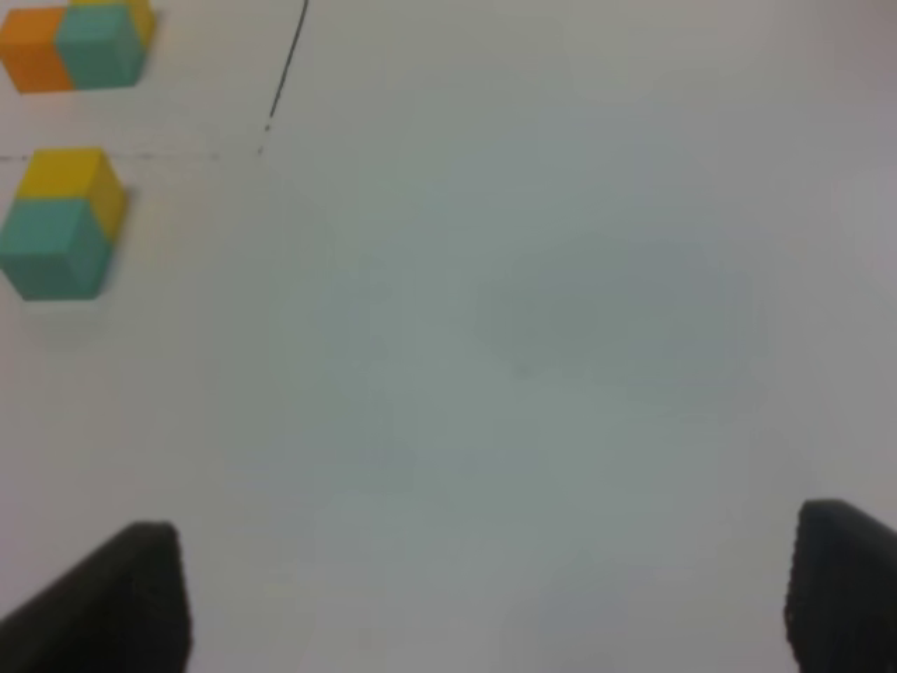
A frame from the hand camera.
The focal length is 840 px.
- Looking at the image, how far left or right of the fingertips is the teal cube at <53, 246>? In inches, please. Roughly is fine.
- left by 8 inches
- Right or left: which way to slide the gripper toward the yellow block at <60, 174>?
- left
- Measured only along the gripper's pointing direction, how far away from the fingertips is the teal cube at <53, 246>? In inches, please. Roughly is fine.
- 12 inches
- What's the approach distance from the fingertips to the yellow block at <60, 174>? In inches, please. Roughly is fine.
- 14 inches
